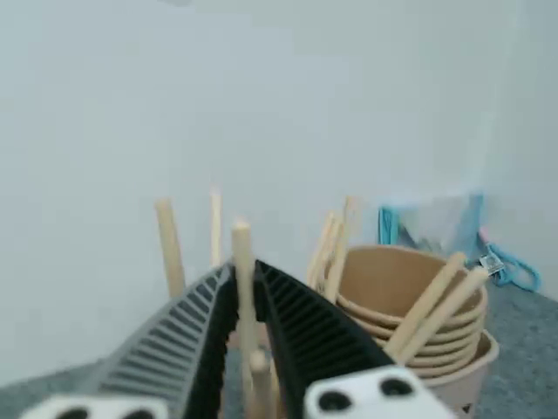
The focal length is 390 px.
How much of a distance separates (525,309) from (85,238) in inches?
22.05

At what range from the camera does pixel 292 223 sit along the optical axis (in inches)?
18.32

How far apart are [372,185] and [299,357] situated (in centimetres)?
44.8

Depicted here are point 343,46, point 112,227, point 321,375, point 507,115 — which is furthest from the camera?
point 507,115

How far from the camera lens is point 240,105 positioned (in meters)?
0.378

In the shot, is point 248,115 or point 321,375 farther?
point 248,115

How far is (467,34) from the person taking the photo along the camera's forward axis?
0.512 metres

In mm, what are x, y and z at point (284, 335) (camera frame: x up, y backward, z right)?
(-30, -94, 2)

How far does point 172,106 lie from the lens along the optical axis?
0.346 meters

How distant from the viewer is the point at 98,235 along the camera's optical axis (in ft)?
1.160

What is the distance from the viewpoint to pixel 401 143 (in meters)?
0.516

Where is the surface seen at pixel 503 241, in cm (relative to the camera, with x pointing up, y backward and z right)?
(-4.8, -61.5, 35.1)

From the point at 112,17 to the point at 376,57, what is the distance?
0.279 m

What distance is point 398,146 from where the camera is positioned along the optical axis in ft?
1.689

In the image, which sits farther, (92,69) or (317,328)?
(92,69)

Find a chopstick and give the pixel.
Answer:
(241, 249)

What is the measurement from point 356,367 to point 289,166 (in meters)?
0.360

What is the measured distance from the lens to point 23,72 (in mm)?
284
